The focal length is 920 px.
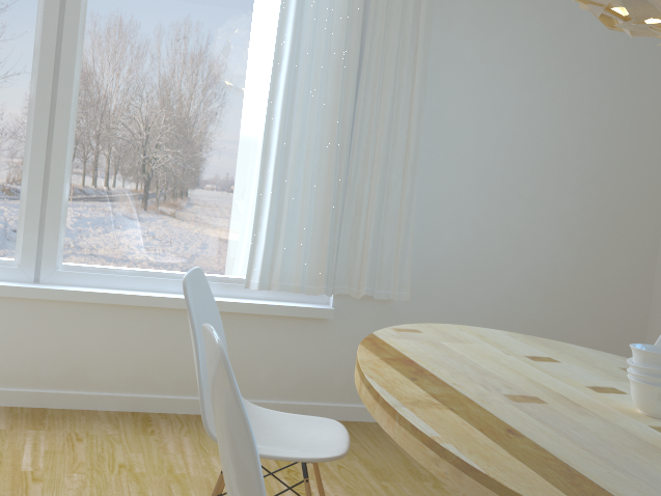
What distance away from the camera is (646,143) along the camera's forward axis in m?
4.73

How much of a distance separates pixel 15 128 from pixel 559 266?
270 cm

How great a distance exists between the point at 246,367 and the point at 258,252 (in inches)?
21.9

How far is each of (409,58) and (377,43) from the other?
173 mm

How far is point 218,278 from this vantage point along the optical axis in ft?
14.0

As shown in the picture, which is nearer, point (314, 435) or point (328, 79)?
point (314, 435)

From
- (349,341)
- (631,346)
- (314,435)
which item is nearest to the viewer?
(631,346)

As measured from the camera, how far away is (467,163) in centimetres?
447

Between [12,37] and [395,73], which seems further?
[395,73]

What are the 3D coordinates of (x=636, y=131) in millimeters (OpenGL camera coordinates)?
(1531, 588, -4706)

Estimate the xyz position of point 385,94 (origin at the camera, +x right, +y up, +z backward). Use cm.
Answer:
(25, 70, -422)

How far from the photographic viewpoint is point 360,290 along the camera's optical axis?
168 inches

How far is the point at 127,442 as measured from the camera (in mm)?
3739

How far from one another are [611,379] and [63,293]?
2.36 meters

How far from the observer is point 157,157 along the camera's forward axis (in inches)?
163

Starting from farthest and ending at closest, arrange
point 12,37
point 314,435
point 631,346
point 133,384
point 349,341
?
1. point 349,341
2. point 133,384
3. point 12,37
4. point 314,435
5. point 631,346

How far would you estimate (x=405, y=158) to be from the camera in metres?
4.31

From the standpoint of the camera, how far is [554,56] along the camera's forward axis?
453cm

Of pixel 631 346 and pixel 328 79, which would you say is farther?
pixel 328 79

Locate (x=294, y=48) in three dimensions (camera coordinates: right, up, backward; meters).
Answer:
(-0.16, 0.90, -4.09)

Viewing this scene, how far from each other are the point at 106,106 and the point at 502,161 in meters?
1.91

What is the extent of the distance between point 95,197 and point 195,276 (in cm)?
168

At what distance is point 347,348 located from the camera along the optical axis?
4419mm
